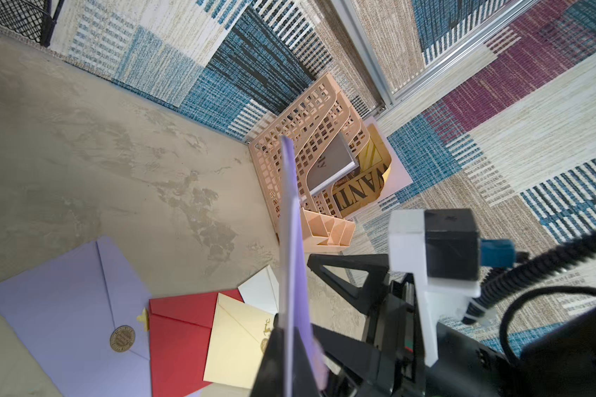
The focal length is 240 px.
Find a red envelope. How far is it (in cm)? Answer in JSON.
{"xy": [182, 315], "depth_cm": 31.7}
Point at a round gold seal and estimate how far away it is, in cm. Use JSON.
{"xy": [123, 335], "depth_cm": 26.2}
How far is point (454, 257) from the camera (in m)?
0.123
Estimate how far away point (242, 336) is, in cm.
37.3
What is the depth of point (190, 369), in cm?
29.6
